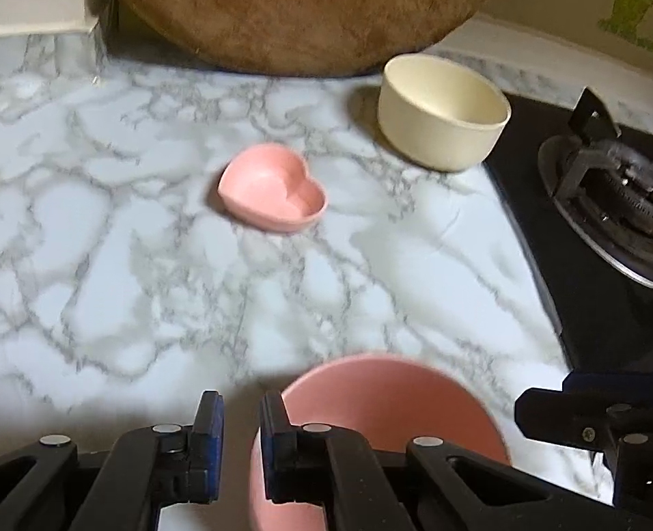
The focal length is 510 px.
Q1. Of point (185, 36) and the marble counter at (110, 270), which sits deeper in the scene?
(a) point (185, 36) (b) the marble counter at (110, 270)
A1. a

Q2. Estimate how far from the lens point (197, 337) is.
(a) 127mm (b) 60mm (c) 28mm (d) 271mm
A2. d

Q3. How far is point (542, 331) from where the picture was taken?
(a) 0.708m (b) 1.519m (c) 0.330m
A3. c

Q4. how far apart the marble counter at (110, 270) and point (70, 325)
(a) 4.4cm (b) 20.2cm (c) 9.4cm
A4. a

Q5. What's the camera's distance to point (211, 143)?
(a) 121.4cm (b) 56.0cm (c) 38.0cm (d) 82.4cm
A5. c

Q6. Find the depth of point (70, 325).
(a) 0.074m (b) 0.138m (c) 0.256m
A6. c

